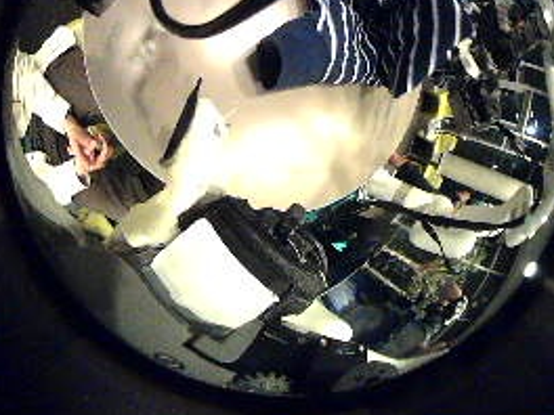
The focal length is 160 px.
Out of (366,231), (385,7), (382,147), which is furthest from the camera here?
(366,231)

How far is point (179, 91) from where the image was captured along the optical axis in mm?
127

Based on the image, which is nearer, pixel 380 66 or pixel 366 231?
pixel 380 66

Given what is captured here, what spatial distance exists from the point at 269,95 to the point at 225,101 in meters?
0.06

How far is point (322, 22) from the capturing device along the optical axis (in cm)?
8.1

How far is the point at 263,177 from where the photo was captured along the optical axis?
0.836ft

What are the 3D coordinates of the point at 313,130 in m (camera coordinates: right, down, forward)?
(0.060, -0.119, 0.235)

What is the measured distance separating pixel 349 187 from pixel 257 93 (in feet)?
1.09

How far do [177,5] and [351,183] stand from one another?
1.560ft

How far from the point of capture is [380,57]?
0.493ft

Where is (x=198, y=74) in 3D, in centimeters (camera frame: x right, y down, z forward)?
(-9.4, -12.8, 12.1)

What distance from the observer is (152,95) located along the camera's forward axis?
0.12 m

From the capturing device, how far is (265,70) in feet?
0.45

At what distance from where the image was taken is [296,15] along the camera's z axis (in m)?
0.10

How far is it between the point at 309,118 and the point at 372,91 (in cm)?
17.9

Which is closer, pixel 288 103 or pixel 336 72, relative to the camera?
pixel 336 72

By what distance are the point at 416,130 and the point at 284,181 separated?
10.867 ft

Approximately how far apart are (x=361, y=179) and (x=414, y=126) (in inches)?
113.44

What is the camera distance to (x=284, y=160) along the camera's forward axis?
0.819 ft

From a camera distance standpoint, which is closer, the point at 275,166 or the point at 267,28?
the point at 267,28

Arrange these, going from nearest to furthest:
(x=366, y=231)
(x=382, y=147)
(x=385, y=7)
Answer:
(x=385, y=7), (x=382, y=147), (x=366, y=231)

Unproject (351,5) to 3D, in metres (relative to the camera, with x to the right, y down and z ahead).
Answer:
(0.115, -0.272, 0.079)

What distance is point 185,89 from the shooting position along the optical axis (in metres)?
0.13
